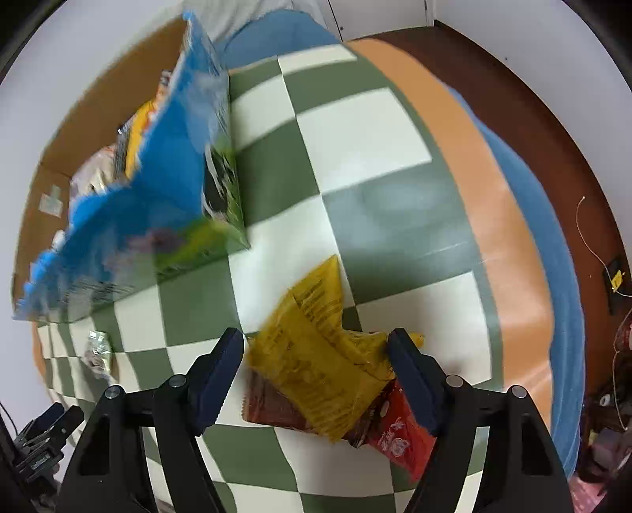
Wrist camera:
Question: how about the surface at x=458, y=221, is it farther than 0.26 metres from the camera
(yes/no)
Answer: no

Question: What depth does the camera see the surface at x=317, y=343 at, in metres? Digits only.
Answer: 0.109

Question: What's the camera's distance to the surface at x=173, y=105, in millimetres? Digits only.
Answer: 84

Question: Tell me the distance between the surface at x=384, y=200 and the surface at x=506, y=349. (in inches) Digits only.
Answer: 4.7

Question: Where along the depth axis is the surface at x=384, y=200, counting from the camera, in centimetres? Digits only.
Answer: 13.7

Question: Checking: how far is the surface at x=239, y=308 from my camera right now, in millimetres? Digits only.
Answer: 152

